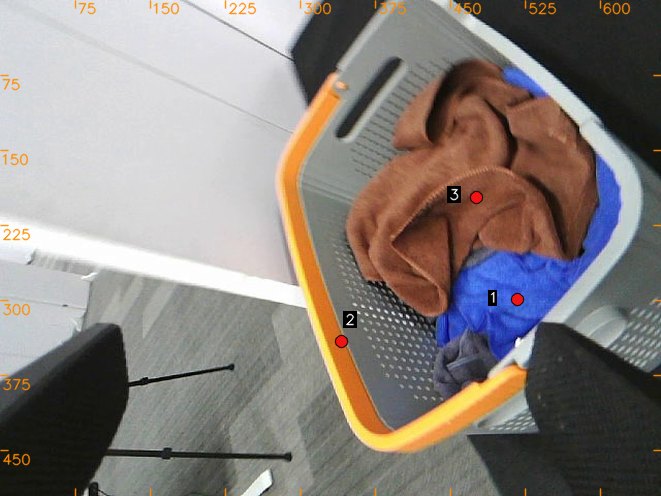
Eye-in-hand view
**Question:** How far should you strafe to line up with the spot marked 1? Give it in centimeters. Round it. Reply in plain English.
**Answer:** With respect to the gripper tips, the lateral displacement of the spot marked 1 is 17 centimetres right.

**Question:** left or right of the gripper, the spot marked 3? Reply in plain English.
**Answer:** The spot marked 3 is positioned to the gripper's right.

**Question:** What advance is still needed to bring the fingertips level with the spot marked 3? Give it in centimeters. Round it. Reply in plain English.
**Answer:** Looking down the gripper's axis, the fingertips are behind the spot marked 3 by 32 centimetres.

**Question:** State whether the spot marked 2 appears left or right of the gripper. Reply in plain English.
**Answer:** In the photo, the spot marked 2 is found to the right of the gripper.

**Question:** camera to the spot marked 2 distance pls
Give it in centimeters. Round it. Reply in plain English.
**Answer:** The spot marked 2 lies at roughly 44 centimetres from the camera.

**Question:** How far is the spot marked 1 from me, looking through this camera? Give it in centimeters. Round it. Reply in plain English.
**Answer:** The camera is separated from the spot marked 1 by 44 centimetres.

